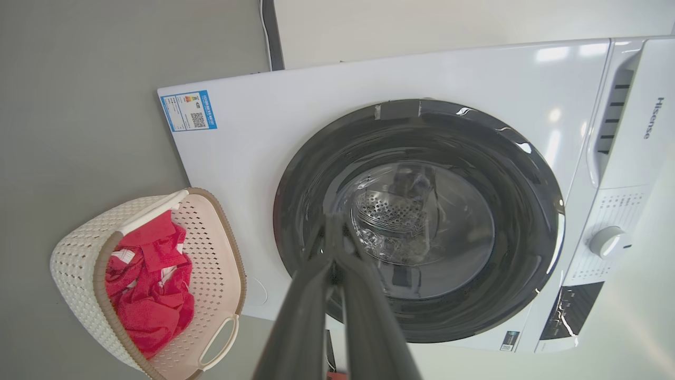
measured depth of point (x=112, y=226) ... 33.2 centimetres
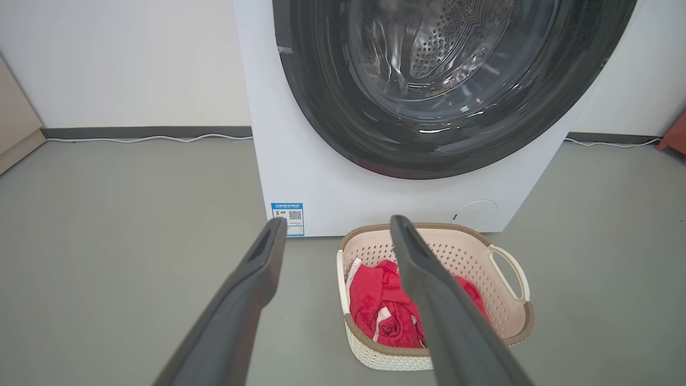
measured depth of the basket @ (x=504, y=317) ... 43.7 centimetres
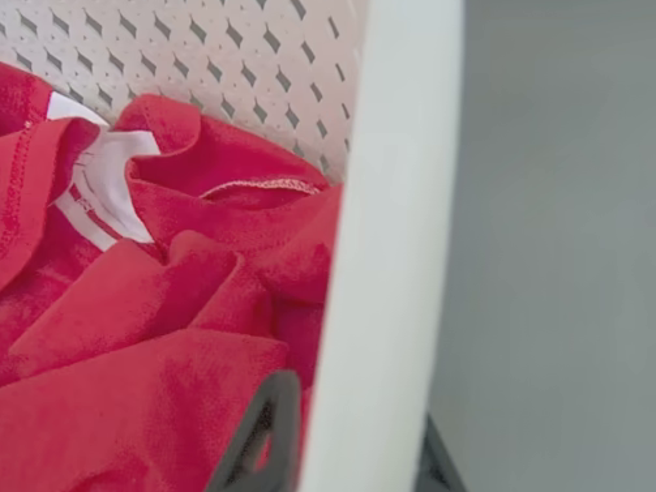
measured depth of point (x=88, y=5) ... 18.9 centimetres
